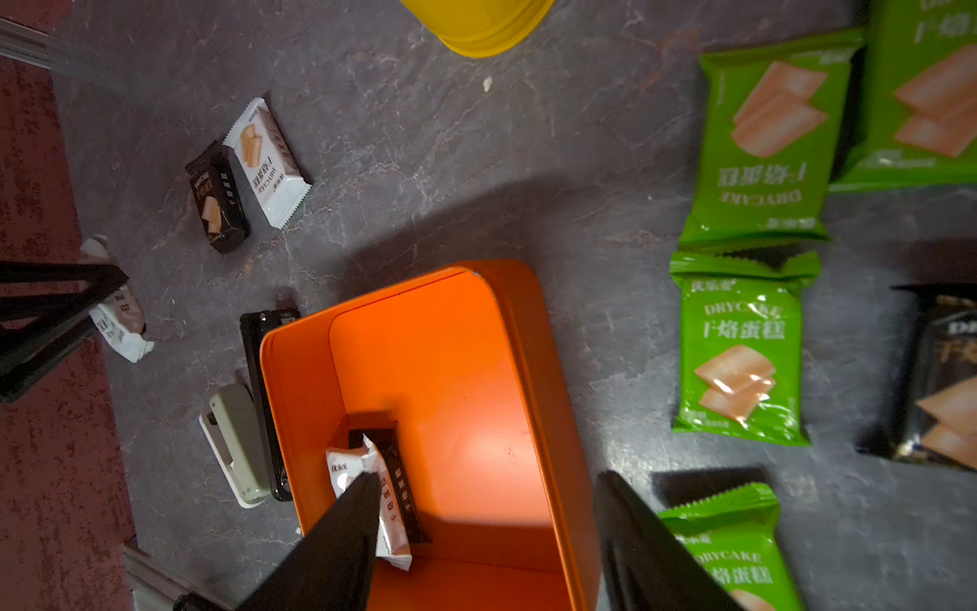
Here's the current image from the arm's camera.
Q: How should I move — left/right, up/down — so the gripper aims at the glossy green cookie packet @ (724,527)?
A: right by 11.3 centimetres, then down by 7.3 centimetres
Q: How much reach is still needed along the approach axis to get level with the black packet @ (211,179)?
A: 25.7 centimetres
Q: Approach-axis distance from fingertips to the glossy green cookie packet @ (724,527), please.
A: 3.7 centimetres
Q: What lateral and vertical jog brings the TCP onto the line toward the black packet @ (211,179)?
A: left by 24.7 centimetres, then up by 3.9 centimetres
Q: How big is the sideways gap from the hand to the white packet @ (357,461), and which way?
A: left by 8.7 centimetres
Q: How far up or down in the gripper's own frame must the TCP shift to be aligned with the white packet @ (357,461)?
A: down by 11.0 centimetres
